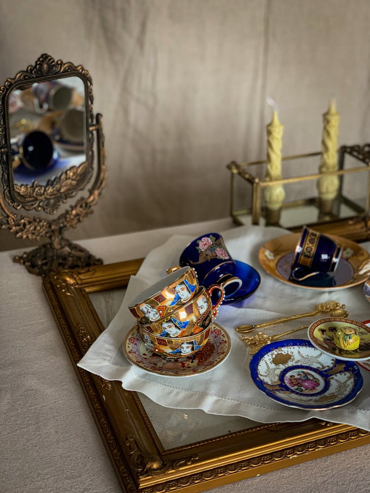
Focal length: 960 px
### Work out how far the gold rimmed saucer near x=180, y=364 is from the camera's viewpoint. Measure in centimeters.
It's about 94.1 centimeters away.

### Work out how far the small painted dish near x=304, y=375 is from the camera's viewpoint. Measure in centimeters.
It's about 92.8 centimeters away.

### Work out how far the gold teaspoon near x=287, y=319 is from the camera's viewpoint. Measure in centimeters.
It's about 102.2 centimeters away.

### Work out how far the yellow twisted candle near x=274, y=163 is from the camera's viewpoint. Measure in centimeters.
It's about 124.6 centimeters away.

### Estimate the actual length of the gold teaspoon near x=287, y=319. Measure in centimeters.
12.2 centimeters, roughly.

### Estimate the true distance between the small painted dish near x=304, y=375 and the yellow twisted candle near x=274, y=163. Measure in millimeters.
It's about 394 millimeters.

